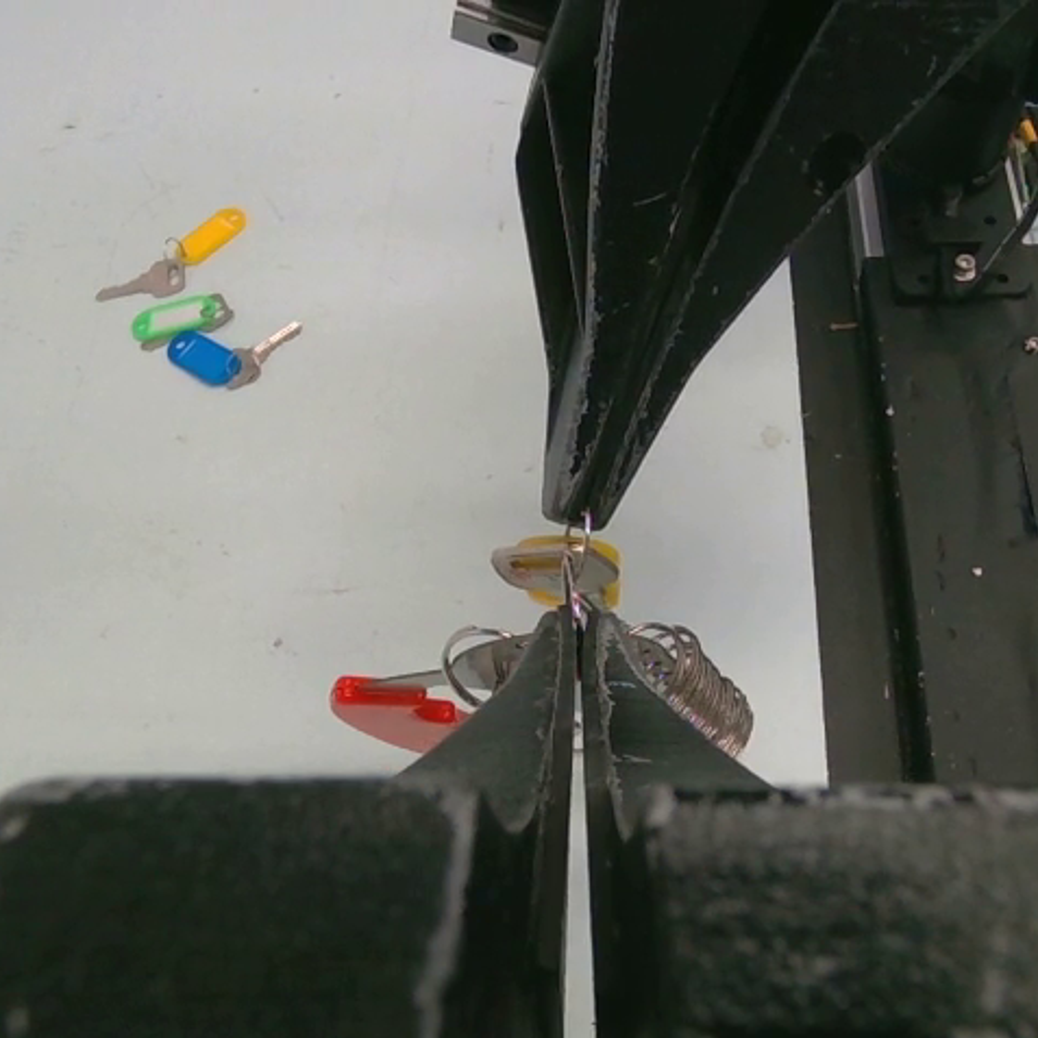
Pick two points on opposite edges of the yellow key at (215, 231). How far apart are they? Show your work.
Actual size ≈ 4.7 cm
Opposite edges: (180, 258), (243, 211)
Apparent size = √((243 - 180)² + (258 - 211)²) = 79 px
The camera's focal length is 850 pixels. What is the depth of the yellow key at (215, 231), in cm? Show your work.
Depth = focal length × actual size / apparent size = 850 × 4.7 / 79 = 50.6 cm
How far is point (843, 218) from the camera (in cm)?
49.2
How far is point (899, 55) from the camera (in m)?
0.11
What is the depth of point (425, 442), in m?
0.44
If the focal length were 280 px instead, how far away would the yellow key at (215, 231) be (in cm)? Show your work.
Depth = focal length × actual size / apparent size = 280 × 4.7 / 79 = 16.7 cm
